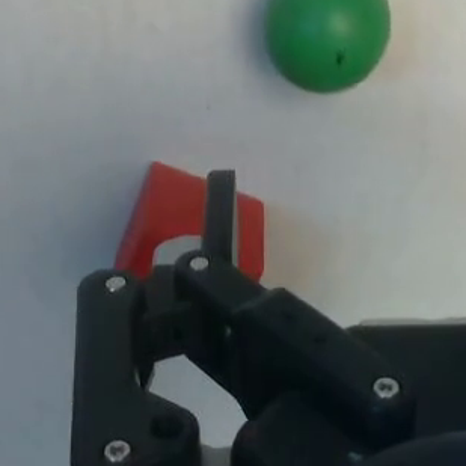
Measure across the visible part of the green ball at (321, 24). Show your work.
Physical span ≈ 4.3 cm
Edge pixels: (263, 24), (389, 24)
Span in pixels = 389 - 263 = 126 px
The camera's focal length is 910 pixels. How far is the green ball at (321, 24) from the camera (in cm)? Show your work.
Distance = focal length * physical span / span in pixels = 910 * 4.3 / 126 = 31.1 cm
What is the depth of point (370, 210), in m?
0.392
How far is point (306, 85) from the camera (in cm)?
32.2
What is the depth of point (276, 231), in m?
0.398
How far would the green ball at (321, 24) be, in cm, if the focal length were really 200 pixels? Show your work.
Distance = focal length * physical span / span in pixels = 200 * 4.3 / 126 = 6.8 cm
